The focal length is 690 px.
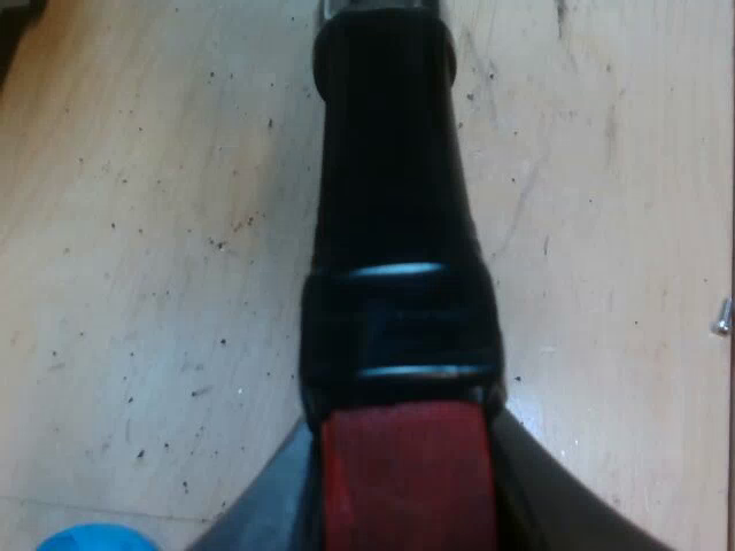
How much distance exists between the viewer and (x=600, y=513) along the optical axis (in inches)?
3.08

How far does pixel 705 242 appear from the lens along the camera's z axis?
0.820 ft

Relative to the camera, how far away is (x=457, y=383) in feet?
0.28

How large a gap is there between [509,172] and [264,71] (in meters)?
0.10

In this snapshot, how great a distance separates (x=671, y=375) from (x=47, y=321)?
0.709 ft

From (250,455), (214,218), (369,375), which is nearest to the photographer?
(369,375)

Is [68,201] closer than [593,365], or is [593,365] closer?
[593,365]

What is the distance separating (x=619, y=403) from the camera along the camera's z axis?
233 mm

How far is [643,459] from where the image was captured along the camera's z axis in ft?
0.74

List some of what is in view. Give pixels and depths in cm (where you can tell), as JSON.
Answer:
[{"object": "holder", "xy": [391, 172], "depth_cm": 10.0}, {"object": "pale wooden tabletop", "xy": [138, 230], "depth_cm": 25.9}, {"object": "blue tamper", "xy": [98, 537]}]

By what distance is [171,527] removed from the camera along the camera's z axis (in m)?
0.23

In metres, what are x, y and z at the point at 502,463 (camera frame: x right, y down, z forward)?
(0.017, 0.023, 0.093)

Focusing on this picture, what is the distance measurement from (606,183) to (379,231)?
18.7 centimetres

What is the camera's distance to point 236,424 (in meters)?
0.23

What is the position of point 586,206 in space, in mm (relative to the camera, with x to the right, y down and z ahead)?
(77, -32, 256)

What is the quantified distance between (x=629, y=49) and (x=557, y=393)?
14.2 centimetres

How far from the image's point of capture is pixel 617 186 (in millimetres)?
258

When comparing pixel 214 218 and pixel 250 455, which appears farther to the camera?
pixel 214 218
